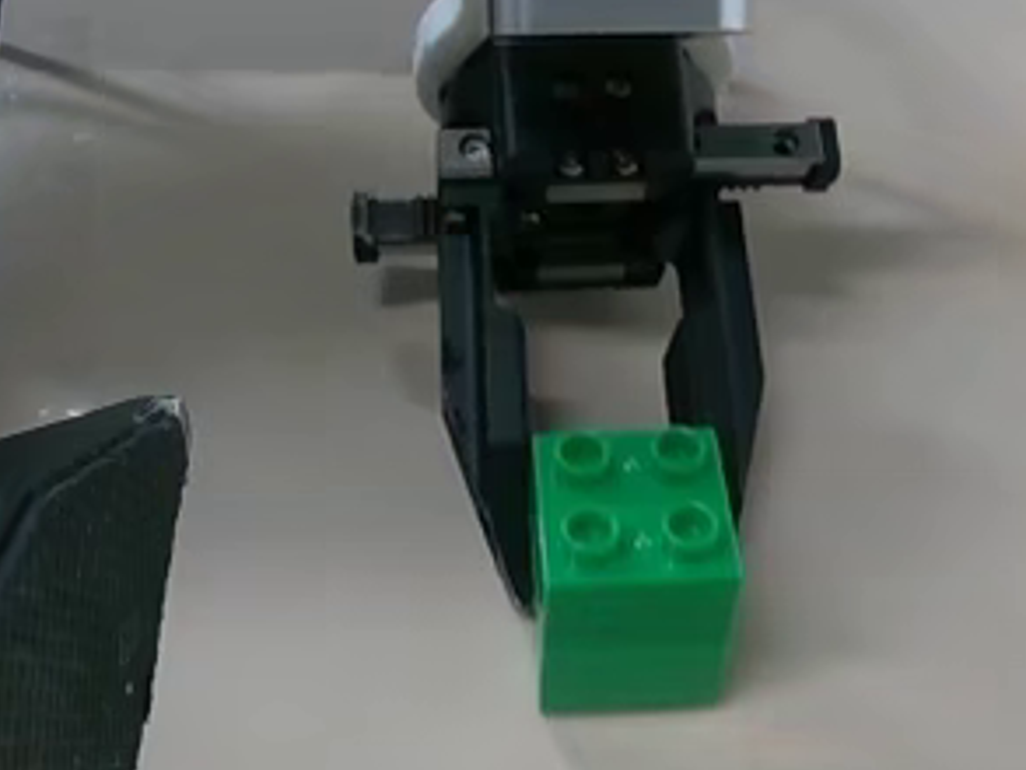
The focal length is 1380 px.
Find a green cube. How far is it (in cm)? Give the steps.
Location: (639, 561)
Edge pixels: (633, 432), (643, 709)
Apparent size = √((643 - 633)² + (709 - 432)²) = 277 px
Real size ≈ 4.7 cm
Depth = focal length · real size / apparent size = 1380 · 4.7 / 277 = 23.4 cm
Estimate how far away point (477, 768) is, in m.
0.225
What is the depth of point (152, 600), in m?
0.089
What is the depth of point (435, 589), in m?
0.248
